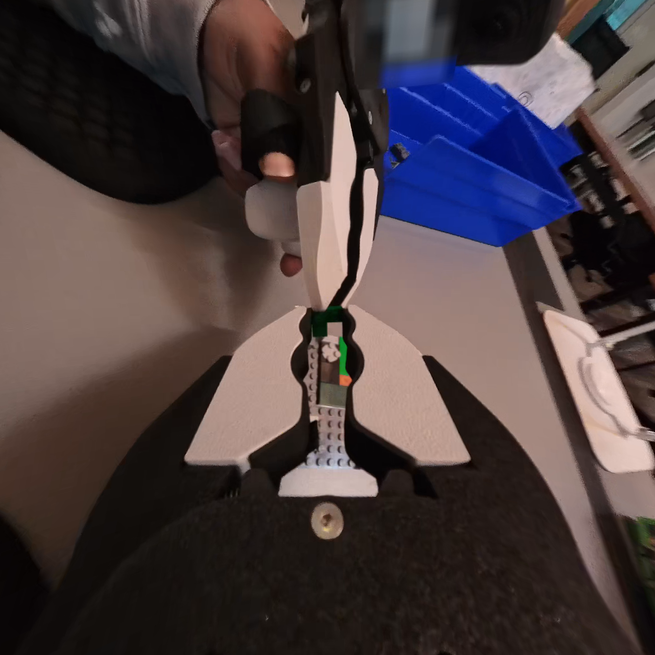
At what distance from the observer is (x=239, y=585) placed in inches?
1.66

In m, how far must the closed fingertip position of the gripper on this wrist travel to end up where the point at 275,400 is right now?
0.074

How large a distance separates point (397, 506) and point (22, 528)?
0.539 feet

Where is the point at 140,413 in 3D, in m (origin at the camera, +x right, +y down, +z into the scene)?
(-0.102, 0.047, 0.150)

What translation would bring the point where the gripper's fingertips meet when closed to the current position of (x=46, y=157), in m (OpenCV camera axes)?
(-0.180, -0.100, 0.031)

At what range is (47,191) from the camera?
17.2cm

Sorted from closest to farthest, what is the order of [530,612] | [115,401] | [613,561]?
1. [530,612]
2. [115,401]
3. [613,561]

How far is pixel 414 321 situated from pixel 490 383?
11.3 centimetres

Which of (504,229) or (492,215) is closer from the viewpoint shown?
(492,215)

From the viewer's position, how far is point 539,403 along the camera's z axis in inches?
12.92

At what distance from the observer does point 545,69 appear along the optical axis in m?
0.466

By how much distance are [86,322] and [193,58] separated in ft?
0.519

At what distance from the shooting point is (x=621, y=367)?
2.286 meters

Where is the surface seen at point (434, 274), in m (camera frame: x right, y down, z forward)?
(0.129, -0.064, 0.332)

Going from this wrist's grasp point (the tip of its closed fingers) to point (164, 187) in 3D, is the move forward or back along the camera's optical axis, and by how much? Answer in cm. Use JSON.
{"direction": "forward", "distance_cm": 5.3}

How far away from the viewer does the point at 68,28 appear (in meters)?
0.203

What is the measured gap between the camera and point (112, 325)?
160 mm

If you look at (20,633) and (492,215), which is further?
(492,215)

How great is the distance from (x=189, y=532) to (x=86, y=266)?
0.604 feet

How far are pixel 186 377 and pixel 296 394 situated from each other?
11.7cm

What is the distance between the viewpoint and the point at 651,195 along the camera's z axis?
4.562 ft

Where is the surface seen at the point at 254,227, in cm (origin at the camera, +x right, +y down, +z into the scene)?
(-3.8, -5.2, 14.2)

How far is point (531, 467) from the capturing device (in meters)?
0.062

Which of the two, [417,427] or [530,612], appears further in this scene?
[417,427]

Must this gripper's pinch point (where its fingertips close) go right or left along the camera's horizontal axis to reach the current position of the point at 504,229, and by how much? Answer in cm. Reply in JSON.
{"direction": "right", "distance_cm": 25.2}

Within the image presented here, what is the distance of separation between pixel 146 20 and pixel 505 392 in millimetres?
416

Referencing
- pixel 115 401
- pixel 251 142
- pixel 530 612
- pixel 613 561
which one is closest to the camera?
pixel 530 612
